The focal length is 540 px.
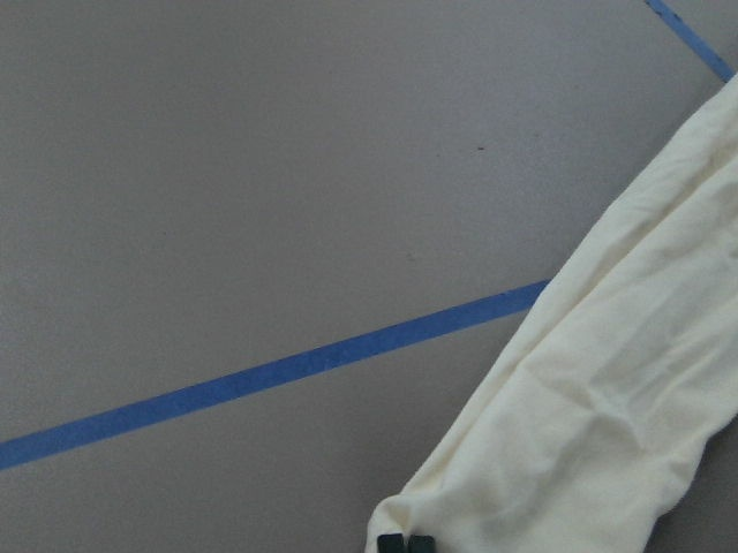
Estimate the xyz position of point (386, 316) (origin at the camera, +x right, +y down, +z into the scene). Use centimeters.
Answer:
(0.7, 1.5, 21.5)

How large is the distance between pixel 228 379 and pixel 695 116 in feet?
0.806

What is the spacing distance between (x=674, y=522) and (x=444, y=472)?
0.078m

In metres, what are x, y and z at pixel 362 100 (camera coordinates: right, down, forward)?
(-0.004, -0.092, 0.277)

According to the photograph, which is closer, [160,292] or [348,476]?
[348,476]

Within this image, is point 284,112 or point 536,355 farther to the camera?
point 284,112

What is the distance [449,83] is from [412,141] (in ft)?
0.151

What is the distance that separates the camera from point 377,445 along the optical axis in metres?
0.190

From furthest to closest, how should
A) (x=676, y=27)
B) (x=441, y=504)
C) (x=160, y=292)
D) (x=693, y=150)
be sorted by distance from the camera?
(x=676, y=27) > (x=693, y=150) > (x=160, y=292) > (x=441, y=504)

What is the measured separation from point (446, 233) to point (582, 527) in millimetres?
123

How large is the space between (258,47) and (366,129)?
0.290 ft

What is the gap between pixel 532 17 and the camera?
308 mm

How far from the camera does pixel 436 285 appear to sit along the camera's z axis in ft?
0.726

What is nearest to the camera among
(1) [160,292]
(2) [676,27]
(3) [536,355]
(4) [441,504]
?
(4) [441,504]

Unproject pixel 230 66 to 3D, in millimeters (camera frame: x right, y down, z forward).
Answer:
(-76, -117, 293)

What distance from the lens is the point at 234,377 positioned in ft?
0.665

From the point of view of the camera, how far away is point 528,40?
0.977ft

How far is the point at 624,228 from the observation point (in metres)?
0.223

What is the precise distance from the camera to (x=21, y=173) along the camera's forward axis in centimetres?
25.7

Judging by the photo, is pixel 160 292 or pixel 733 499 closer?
pixel 733 499

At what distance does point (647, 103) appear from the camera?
0.272 metres

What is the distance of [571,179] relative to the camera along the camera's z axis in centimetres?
24.8

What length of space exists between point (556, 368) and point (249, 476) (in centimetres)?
11.4
